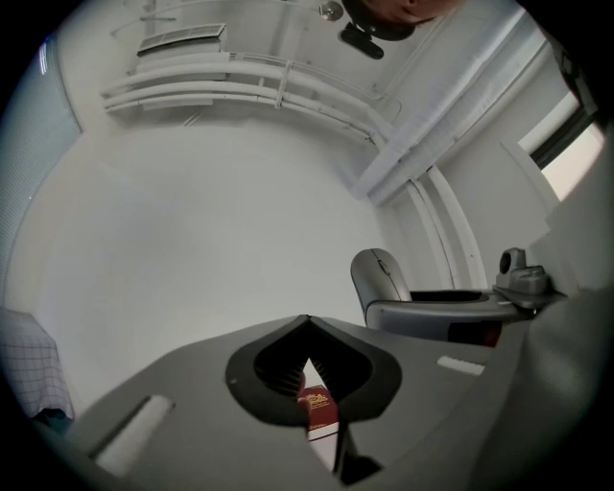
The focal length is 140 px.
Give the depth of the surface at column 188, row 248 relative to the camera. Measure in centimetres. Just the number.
58.9

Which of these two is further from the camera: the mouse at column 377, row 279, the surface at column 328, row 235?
surface at column 328, row 235

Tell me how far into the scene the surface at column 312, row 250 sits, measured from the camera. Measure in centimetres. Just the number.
81.3

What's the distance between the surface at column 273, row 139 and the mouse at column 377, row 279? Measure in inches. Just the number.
57.2

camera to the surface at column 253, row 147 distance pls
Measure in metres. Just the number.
1.003

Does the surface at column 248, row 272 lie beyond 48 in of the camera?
No

